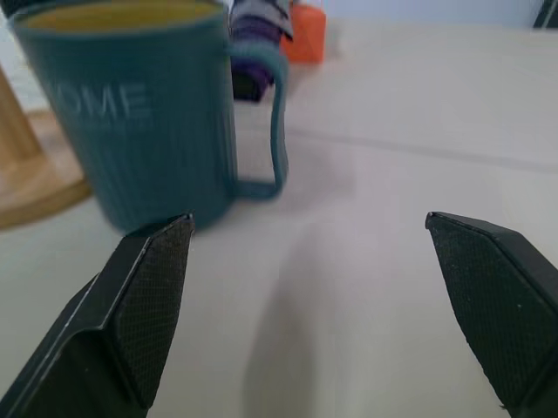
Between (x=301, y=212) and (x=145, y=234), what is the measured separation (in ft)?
0.381

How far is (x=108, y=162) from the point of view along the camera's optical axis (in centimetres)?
13.9

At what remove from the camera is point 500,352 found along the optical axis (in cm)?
6.9

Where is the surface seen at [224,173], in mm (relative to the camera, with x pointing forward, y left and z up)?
(166, 24, 17)

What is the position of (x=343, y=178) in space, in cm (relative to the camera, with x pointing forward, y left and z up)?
(20.8, -4.2, 1.8)

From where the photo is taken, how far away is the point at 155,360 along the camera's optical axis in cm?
6.9

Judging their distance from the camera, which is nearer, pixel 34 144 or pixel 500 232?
pixel 500 232

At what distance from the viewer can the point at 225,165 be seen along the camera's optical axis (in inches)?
6.50

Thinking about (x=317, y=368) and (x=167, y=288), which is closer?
(x=167, y=288)

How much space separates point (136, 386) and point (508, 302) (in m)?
0.072

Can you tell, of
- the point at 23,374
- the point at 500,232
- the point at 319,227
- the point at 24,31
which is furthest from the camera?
the point at 319,227

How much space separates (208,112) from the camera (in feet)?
0.465

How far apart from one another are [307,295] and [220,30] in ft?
0.368

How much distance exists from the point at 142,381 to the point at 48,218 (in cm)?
16.0

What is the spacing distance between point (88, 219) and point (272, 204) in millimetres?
99

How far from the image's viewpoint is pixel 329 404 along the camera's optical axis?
111 mm

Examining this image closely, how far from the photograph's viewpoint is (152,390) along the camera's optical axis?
0.067 m

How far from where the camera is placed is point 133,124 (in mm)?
126

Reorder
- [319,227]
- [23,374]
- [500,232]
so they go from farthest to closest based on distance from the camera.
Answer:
[319,227], [500,232], [23,374]

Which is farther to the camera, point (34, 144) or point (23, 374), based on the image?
point (34, 144)

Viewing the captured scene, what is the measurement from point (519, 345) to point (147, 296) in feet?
0.235

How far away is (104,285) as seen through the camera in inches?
2.43

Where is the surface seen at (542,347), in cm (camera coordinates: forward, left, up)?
(5.9, -4.6, -2.4)
